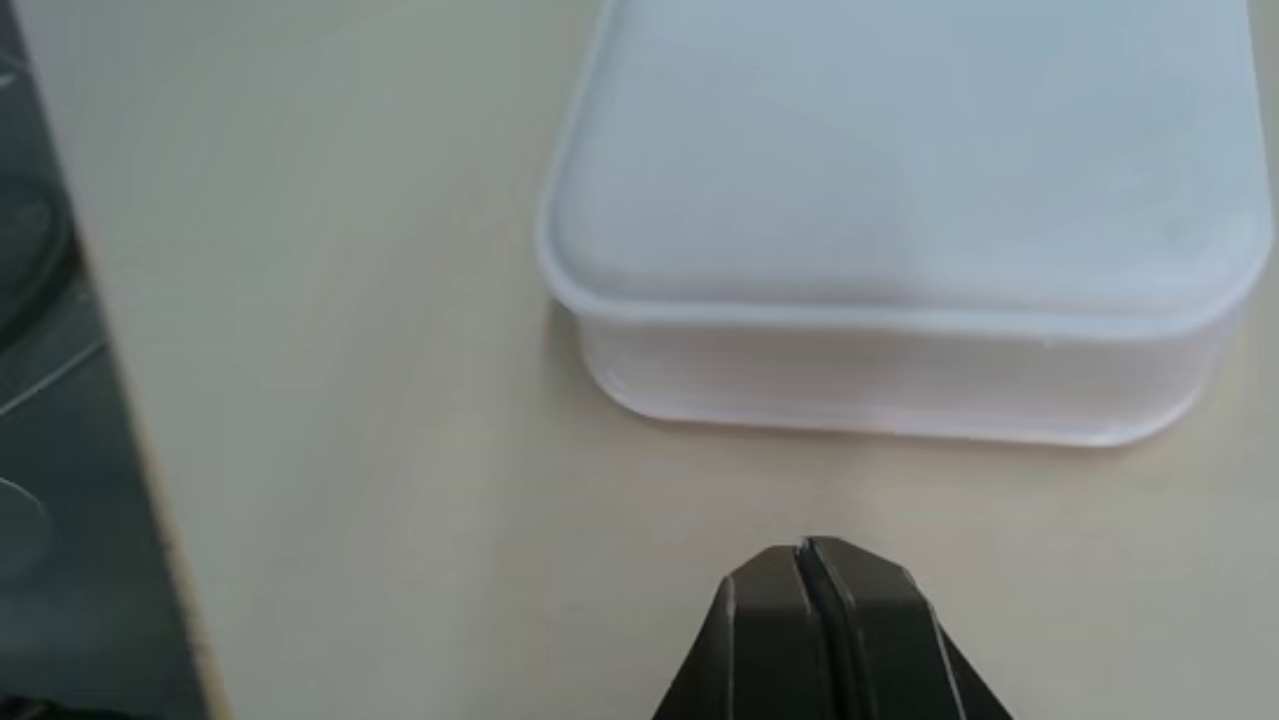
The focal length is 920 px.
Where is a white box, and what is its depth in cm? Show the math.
Position in the image: (921, 161)
Endpoints: (546, 194), (1268, 194)
Span in the image = 1268 - 546 = 722 px
Physical span ≈ 7.9 cm
Depth = focal length × physical span / span in the image = 920 × 7.9 / 722 = 10.1 cm
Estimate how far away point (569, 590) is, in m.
0.112
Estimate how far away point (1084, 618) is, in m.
0.101
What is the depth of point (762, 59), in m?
0.115
